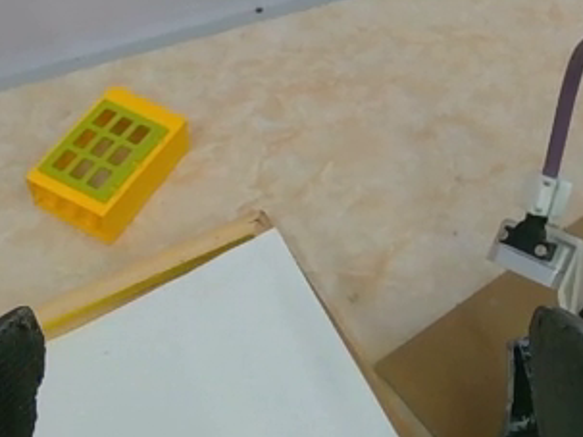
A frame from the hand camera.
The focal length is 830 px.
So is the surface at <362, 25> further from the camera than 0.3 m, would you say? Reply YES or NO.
YES
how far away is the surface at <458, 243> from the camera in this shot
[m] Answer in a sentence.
The camera is 0.556 m from the surface at <458, 243>.
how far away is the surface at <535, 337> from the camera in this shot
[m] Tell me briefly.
Close to 0.143 m.
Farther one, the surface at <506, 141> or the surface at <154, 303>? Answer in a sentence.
That would be the surface at <506, 141>.
